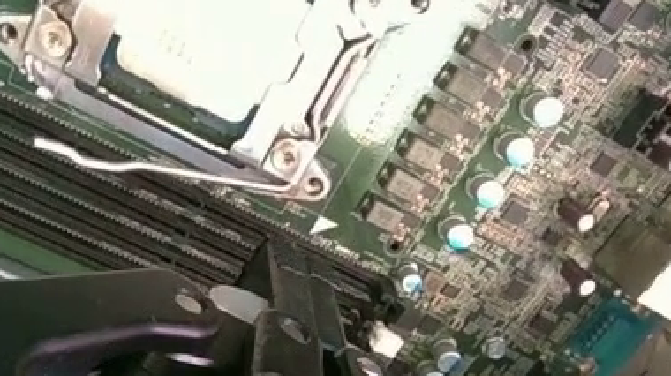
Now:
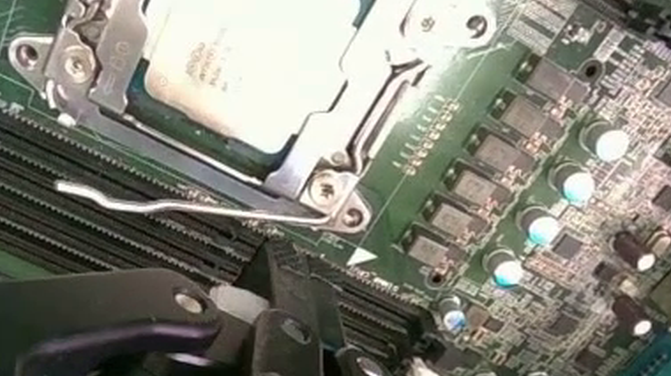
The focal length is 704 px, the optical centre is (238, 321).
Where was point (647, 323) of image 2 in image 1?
[591, 283]
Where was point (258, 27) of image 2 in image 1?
[220, 3]
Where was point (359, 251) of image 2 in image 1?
[321, 220]
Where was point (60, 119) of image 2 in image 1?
[38, 92]
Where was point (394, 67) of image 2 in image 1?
[346, 41]
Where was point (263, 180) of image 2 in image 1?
[229, 149]
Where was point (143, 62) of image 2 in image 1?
[115, 37]
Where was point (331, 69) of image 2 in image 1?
[288, 43]
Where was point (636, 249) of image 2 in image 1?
[578, 213]
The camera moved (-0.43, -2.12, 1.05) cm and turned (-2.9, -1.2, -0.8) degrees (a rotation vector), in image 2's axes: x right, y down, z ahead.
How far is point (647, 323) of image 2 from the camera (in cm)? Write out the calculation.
Match in image 1: (591, 283)
Lens distortion: small
Without the rotation = (591, 283) rotated by (2.9, 1.2, 0.8) degrees = (612, 252)
Parallax in y = 252 - 323 = -71 px
Pixels from centre = 252 - 321 = -69 px
Depth = (focal length × move down - pixels from centre × move ahead) / parallax = (704 × (-2.12) - (-69) × 1.05) / (-71) = (-1492.48 - (-72.45)) / (-71) = -1420.03 / (-71) = 20.0 cm
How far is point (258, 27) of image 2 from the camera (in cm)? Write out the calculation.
Match in image 1: (220, 3)
Lens distortion: small
Without the rotation = (220, 3) rotated by (2.9, 1.2, 0.8) degrees = (239, -41)
Parallax in y = -41 - 27 = -68 px
Pixels from centre = -41 - 321 = -362 px
Depth = (focal length × move down - pixels from centre × move ahead) / parallax = (704 × (-2.12) - (-362) × 1.05) / (-68) = (-1492.48 - (-380.1)) / (-68) = -1112.38 / (-68) = 16.4 cm
